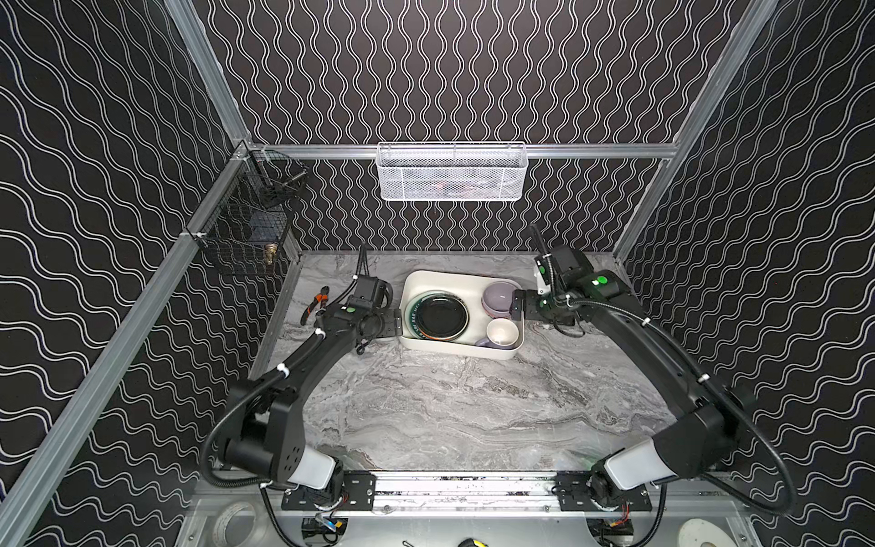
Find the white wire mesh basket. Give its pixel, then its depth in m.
(493, 175), 0.963 m
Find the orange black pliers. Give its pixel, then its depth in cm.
(325, 289), 111.2 cm
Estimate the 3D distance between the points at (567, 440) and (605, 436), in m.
0.102
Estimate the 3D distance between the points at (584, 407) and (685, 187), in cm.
66.5
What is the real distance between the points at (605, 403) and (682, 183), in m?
0.645
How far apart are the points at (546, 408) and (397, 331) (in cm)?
43.5
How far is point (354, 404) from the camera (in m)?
0.889
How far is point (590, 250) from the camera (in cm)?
126.5
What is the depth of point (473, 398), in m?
0.901
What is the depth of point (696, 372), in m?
0.444
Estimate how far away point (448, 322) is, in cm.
98.7
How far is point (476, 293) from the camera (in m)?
1.104
